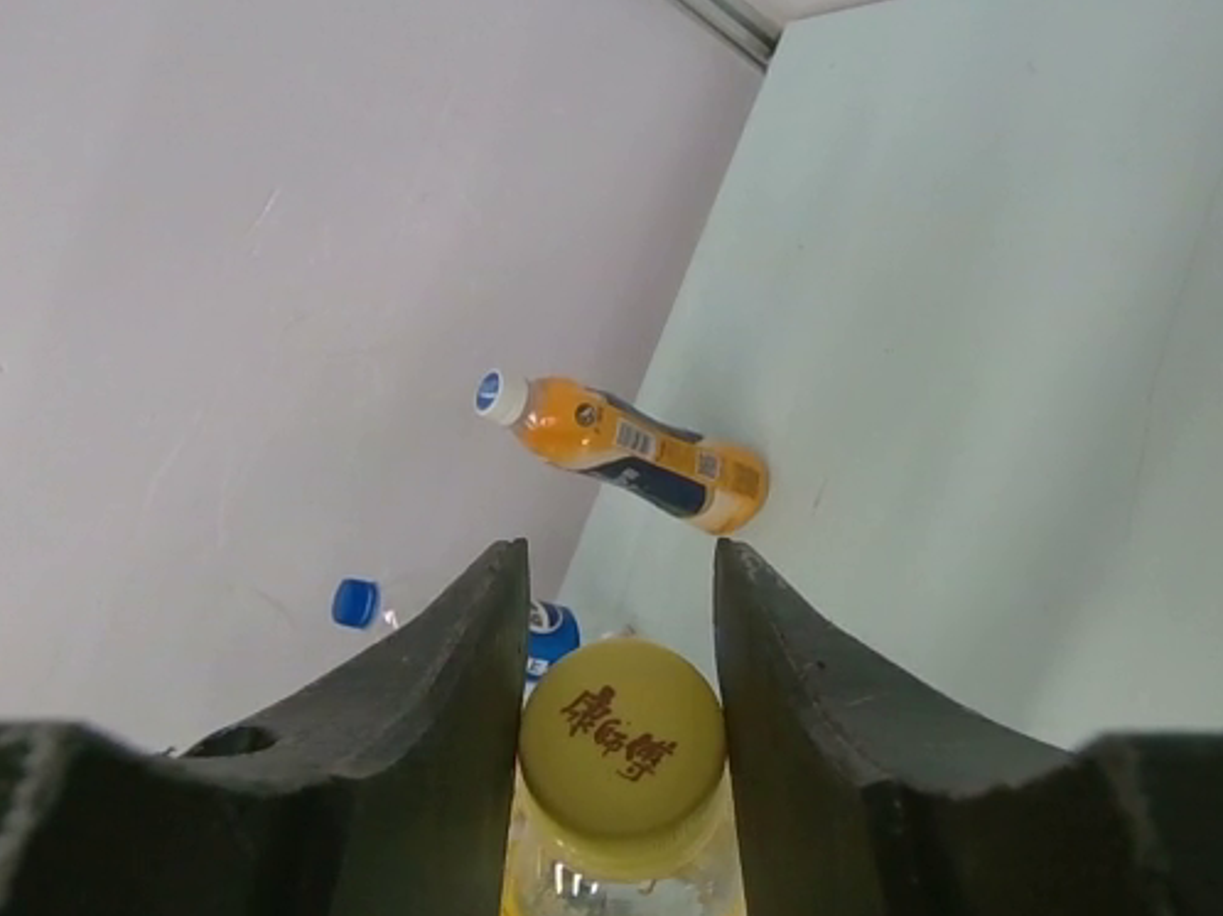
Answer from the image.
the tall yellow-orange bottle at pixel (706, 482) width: 0.048 meters.
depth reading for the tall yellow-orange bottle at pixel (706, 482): 0.646 meters.
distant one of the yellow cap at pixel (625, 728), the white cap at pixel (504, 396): The white cap.
